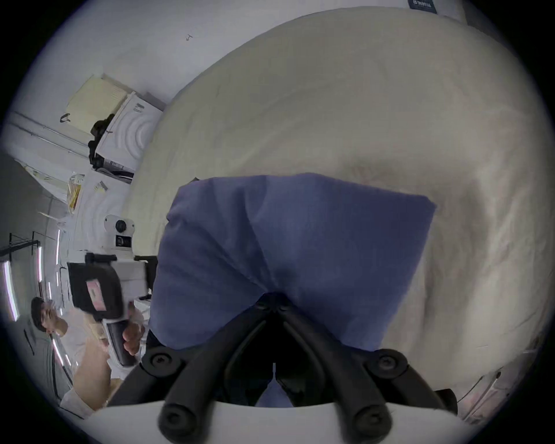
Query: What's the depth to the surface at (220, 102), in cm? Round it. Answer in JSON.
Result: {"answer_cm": 26}
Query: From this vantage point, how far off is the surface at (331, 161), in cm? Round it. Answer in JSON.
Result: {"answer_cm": 13}
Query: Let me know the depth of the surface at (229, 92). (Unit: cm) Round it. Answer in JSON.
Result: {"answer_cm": 26}
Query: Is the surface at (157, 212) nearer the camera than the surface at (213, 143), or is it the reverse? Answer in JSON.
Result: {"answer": "surface at (213, 143)"}
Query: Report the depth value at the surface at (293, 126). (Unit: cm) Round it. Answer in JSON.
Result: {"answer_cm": 15}
